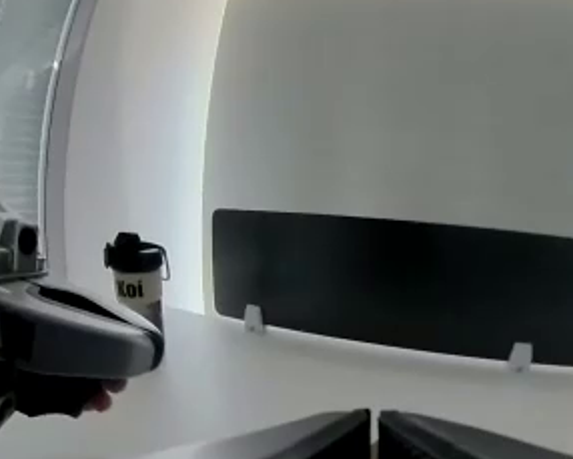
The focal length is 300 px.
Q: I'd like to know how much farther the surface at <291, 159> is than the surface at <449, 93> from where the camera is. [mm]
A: 191 mm.
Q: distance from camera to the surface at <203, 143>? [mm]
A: 961 mm.
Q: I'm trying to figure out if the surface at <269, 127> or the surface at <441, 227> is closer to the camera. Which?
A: The surface at <441, 227>.
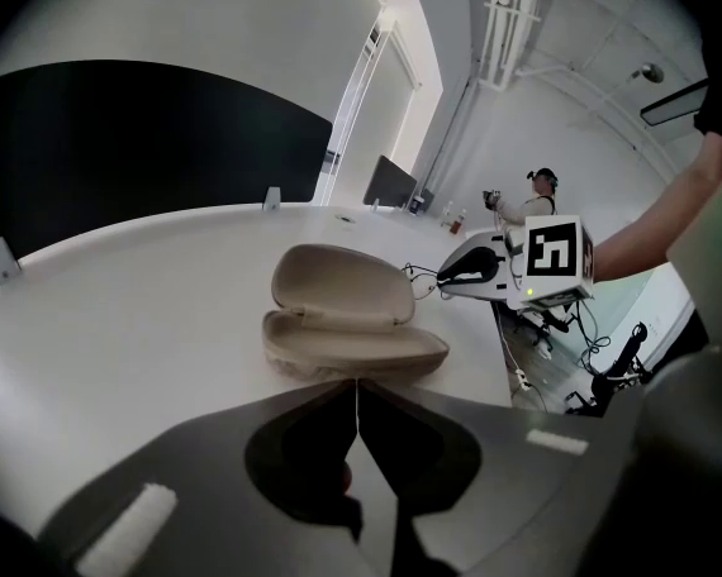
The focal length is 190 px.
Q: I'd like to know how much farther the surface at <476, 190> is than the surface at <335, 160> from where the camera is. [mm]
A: 1375 mm.
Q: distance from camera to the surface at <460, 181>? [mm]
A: 2308 mm.
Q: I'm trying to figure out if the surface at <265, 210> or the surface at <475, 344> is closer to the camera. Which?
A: The surface at <475, 344>.
